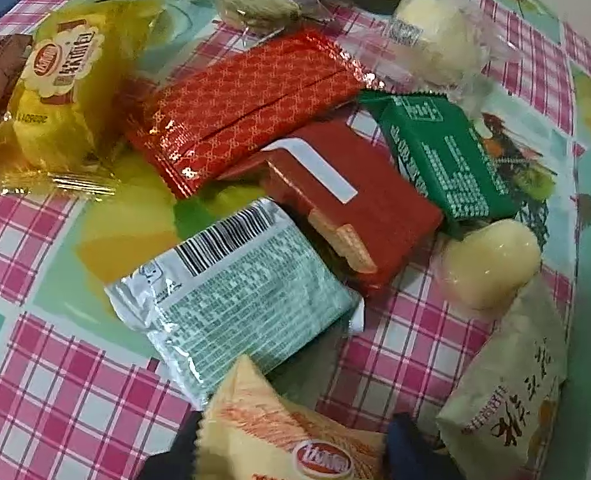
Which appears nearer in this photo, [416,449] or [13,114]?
[416,449]

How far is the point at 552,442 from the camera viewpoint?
0.145 metres

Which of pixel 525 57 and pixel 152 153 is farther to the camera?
pixel 525 57

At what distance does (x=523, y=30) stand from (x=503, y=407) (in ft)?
1.060

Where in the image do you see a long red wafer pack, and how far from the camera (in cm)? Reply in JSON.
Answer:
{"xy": [247, 107], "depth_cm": 16.7}

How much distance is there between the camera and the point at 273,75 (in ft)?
0.587

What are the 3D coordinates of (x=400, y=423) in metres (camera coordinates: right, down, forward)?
(0.030, 0.050, 0.098)

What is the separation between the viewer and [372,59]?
215 millimetres

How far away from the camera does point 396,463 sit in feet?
0.289

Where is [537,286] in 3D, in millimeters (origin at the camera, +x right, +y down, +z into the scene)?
(103, 15, 144)

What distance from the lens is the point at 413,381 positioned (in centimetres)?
14.6

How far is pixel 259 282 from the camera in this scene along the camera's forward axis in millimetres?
123

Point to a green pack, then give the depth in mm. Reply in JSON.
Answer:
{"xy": [451, 158], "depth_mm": 161}

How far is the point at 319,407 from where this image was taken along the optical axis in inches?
5.29

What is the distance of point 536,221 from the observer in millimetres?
195

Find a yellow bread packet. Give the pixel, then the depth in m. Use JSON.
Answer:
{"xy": [69, 94], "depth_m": 0.125}

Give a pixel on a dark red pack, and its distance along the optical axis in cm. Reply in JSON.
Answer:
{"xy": [356, 202], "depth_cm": 14.4}

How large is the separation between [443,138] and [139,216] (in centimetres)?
13.5

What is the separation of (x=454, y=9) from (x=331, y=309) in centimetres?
19.3

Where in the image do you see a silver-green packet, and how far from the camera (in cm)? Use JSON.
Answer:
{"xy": [234, 298], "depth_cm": 11.9}

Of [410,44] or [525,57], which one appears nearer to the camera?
[410,44]

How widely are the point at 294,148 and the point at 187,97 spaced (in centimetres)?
6.0

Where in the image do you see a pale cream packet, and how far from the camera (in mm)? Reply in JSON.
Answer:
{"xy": [509, 393], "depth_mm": 120}
